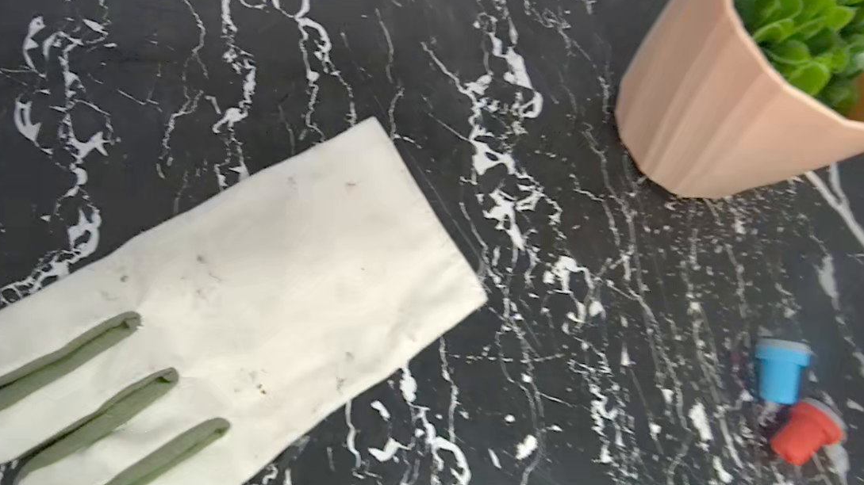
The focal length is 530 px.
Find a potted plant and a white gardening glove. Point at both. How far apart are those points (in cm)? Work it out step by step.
Potted plant: at (742, 105), depth ≈ 26.1 cm
White gardening glove: at (271, 300), depth ≈ 29.3 cm
Difference in the image plane ≈ 25.6 cm
Depth difference = 29.3 − 26.1 = 3.2 cm
Straight-line distance = √(difference in the image plane² + depth difference²) = √(25.6² + 3.2²) = 25.8 cm
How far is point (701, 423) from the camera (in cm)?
32.2
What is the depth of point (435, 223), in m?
0.321
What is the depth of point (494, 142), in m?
0.352
